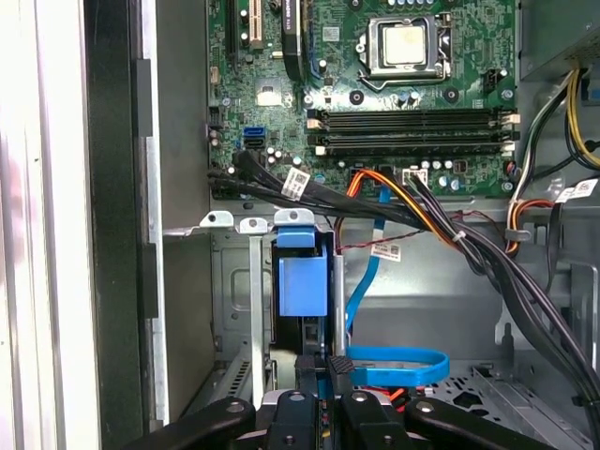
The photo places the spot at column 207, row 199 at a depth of 0.296 m.
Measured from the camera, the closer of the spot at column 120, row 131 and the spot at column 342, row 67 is the spot at column 120, row 131.
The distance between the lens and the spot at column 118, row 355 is 0.153 m.
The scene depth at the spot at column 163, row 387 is 0.160 m.
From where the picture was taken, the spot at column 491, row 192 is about 0.298 m away.
